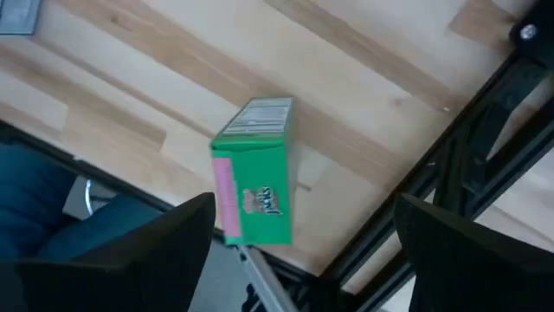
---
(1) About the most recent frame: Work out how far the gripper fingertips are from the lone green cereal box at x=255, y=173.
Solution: About 5.5 cm.
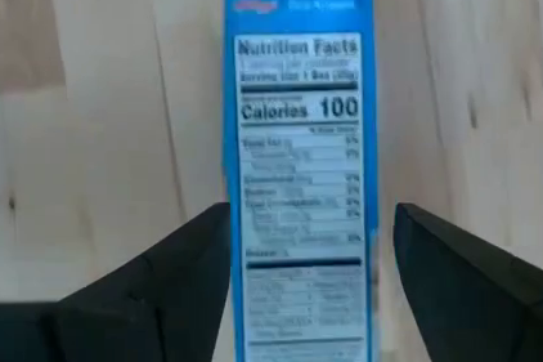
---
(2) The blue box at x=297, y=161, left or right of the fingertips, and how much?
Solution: It's 0.4 cm to the left.
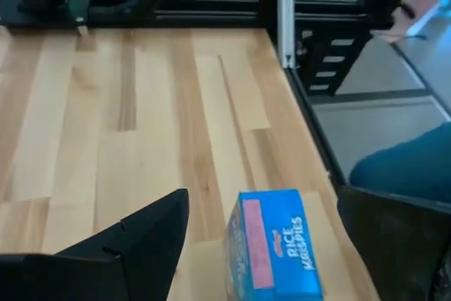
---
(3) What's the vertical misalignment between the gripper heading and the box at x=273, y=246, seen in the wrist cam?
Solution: Go 5.9 cm down.
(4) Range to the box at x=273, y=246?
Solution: Roughly 17.2 cm.
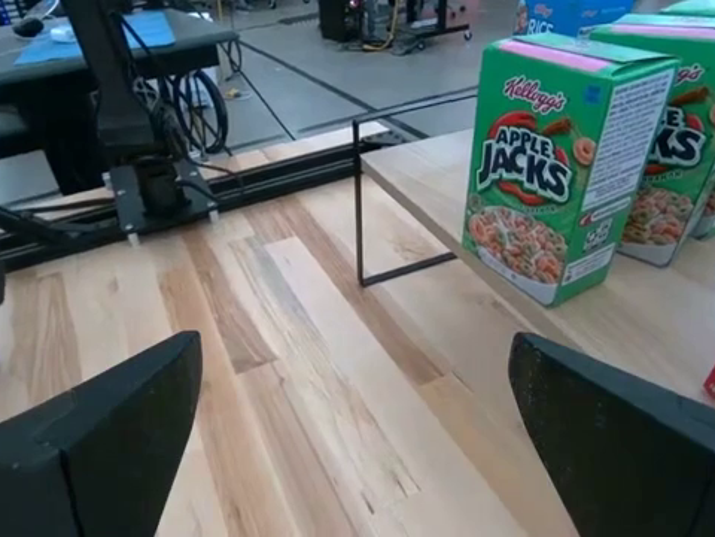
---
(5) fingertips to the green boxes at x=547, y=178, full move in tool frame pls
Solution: 10.0 cm to the right, 1.7 cm up and 13.4 cm forward, relative to the hand.
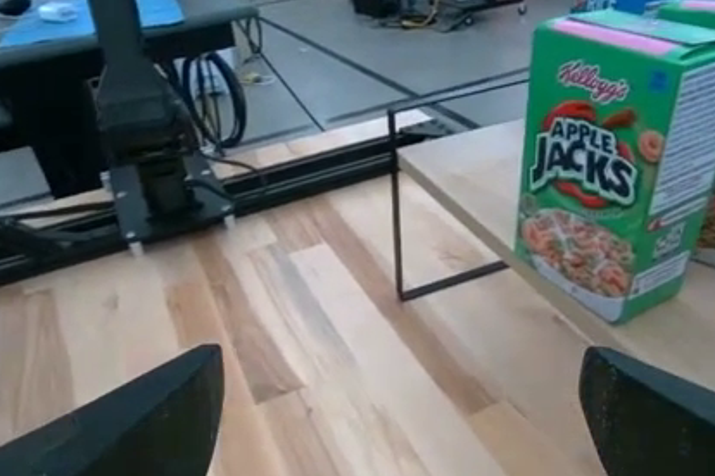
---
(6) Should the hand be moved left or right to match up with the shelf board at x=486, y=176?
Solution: That's right.
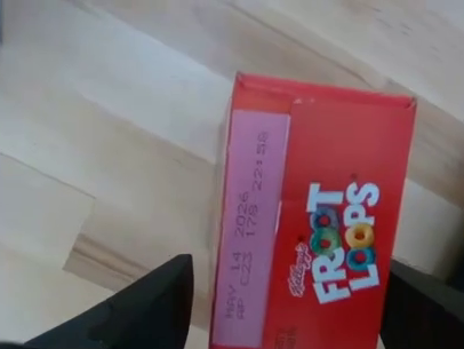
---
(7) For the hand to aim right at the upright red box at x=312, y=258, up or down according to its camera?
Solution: Needs to go up.
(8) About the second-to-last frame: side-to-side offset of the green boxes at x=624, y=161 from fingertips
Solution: 9.6 cm to the right to line up with the green boxes at x=624, y=161.
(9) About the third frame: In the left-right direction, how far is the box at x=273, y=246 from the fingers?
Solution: Looks like 1.2 cm to the right.
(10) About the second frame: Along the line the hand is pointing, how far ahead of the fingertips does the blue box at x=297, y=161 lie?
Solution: 1.9 cm.
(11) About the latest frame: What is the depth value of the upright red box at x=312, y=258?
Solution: I'd say 8.7 cm.
